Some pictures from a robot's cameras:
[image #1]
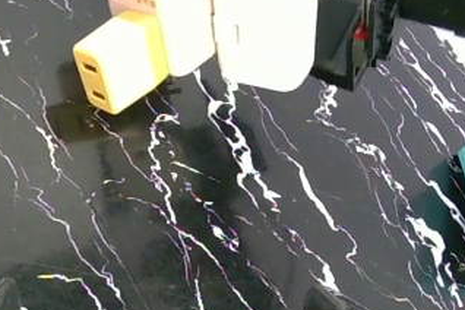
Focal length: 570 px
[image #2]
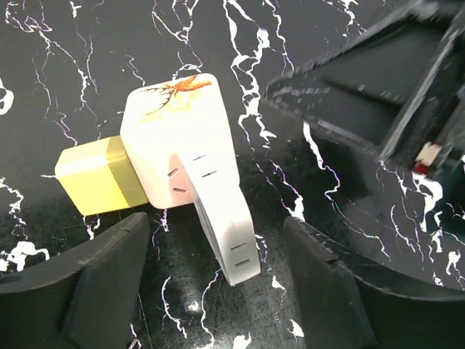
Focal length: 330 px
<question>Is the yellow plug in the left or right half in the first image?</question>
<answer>Left</answer>
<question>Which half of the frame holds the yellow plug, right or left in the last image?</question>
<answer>Left</answer>
